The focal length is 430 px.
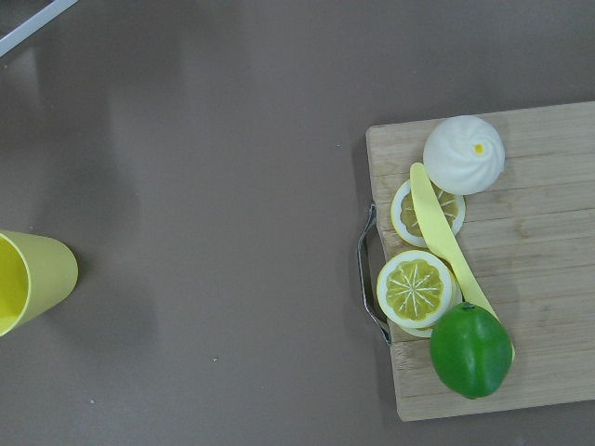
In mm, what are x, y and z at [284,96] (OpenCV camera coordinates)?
(-11, -109, 365)

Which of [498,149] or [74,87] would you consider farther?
[74,87]

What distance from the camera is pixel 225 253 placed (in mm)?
362

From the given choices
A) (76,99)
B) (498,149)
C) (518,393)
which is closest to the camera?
(498,149)

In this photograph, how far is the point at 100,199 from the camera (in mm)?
364

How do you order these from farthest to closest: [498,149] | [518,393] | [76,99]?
[76,99] > [518,393] > [498,149]

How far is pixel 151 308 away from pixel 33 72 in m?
0.227

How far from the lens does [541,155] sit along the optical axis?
1.139 ft

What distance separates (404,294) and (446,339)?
44 mm

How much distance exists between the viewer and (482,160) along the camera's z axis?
30.8cm

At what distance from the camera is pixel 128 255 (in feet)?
1.188

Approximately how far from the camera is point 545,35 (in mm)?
363

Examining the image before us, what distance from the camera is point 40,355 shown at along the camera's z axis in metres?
0.360

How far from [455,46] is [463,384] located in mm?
269

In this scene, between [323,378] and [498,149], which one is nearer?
[498,149]

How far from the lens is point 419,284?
33.0 centimetres

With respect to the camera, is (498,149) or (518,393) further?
(518,393)

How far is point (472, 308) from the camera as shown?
0.307 metres

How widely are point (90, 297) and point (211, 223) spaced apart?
118mm

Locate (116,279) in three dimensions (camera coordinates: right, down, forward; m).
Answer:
(-0.152, 0.045, 0.362)

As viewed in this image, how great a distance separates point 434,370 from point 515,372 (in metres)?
0.073

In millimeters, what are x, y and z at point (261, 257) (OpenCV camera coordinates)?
(-30, 27, 362)

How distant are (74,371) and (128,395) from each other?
0.162 feet
